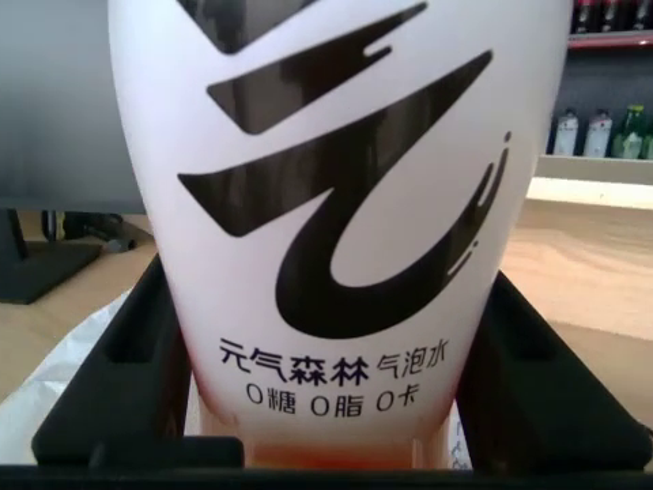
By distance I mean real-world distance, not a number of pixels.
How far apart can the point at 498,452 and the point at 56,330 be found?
20.47 inches

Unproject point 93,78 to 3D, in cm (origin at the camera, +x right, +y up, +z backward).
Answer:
(-29.0, 20.8, -52.3)

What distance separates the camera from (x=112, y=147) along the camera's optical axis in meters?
0.527

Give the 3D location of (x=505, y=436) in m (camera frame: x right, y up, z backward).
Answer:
(0.030, -0.032, -0.077)

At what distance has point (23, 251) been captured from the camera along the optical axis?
0.624 meters

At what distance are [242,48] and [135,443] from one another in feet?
0.180

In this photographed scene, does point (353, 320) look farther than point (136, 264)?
No

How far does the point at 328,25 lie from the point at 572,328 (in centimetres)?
54.1

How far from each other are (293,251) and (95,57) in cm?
58.6

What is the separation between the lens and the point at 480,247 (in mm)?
69

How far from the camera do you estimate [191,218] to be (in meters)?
0.062

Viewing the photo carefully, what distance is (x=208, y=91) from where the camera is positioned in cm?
5.2

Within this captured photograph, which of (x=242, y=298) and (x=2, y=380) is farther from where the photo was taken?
(x=2, y=380)

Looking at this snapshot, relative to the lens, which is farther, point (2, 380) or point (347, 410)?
point (2, 380)

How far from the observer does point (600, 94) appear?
5.503 feet

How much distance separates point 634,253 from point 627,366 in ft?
0.370

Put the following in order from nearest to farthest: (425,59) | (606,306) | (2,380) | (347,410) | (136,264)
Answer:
(425,59), (347,410), (2,380), (606,306), (136,264)

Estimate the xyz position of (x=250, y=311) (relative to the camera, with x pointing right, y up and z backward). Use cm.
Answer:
(-1.2, -1.0, -6.8)

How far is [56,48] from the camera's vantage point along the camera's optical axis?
52.3 cm

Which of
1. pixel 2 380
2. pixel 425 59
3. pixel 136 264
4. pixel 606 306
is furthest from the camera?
pixel 136 264

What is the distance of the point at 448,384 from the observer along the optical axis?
0.087 m

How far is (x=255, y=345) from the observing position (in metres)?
0.071

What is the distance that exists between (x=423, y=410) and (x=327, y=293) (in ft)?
0.117
